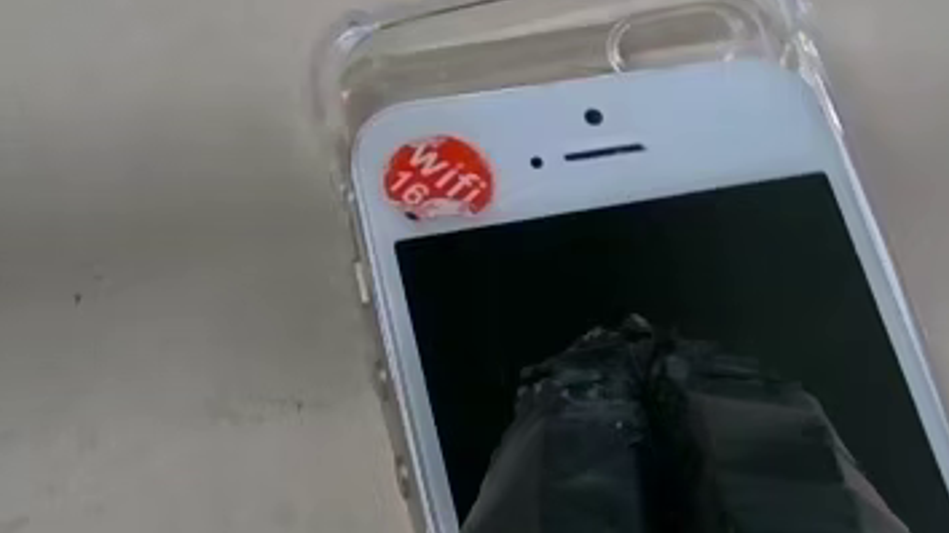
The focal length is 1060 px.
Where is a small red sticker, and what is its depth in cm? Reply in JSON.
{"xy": [440, 175], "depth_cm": 12.0}
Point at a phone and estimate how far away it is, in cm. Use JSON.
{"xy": [684, 196], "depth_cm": 12.4}
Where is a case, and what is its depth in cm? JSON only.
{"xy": [733, 4], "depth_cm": 13.9}
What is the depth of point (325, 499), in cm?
11.3
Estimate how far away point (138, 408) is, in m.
0.11
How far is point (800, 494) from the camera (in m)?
0.07
